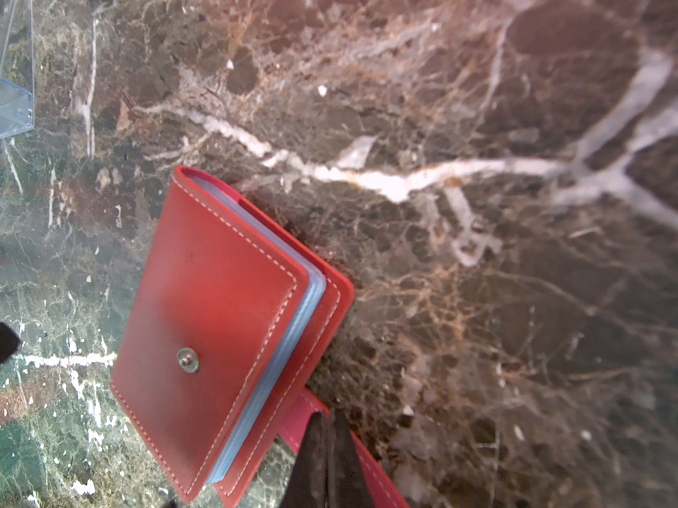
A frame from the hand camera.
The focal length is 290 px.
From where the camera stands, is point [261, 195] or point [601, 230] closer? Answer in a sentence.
Between point [261, 195] and point [601, 230], the lens is nearest to point [601, 230].
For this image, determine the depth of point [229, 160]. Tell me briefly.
By my estimate, point [229, 160] is 11.5 cm from the camera.
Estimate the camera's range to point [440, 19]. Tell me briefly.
The camera's distance to point [440, 19] comes out to 8.1 cm.
